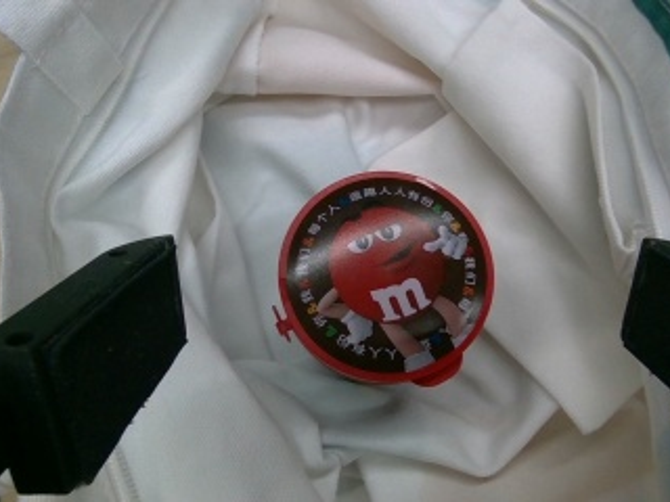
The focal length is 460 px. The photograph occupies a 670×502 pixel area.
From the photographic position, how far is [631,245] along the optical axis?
0.484ft

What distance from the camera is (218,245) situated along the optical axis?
208 mm

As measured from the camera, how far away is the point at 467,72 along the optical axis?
19.6cm

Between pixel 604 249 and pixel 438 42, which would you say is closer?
pixel 604 249

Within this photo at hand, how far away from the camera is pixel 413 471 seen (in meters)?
0.165

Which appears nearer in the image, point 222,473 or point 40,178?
point 222,473

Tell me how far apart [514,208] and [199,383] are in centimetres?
15.5

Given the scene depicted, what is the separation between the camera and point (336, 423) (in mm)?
158

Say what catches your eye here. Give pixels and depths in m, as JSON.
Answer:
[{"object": "red-lidded can", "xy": [386, 277], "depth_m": 0.131}, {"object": "white bag", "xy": [545, 134], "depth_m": 0.190}]

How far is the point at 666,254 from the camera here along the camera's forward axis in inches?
3.03

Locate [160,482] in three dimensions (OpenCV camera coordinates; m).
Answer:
(-0.050, 0.067, 0.135)

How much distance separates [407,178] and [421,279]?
0.109 feet

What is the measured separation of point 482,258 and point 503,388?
0.255 ft

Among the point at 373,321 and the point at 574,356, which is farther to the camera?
the point at 574,356

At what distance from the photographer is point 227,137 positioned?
0.233 meters

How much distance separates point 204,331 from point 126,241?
4.7 centimetres

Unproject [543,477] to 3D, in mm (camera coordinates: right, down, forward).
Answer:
(84, 92, 176)

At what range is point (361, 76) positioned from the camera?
22.1cm
